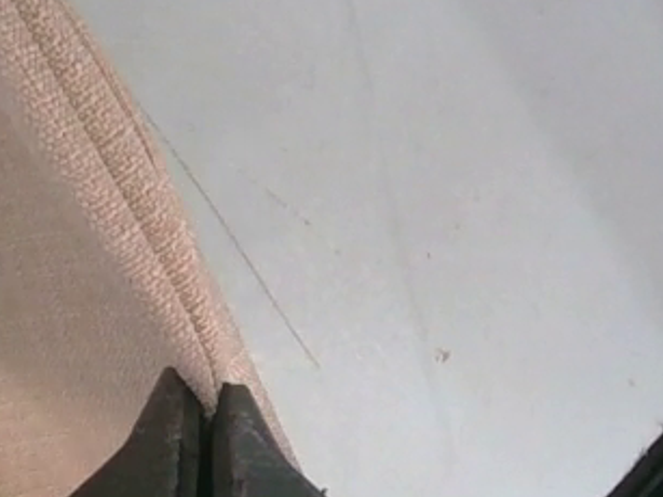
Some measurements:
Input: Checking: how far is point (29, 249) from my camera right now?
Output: 0.164 m
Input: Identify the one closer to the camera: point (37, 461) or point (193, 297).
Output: point (193, 297)
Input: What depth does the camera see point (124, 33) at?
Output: 0.198 m
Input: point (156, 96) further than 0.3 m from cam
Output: no
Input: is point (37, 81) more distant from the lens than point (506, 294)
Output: no
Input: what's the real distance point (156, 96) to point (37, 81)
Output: 0.087 m
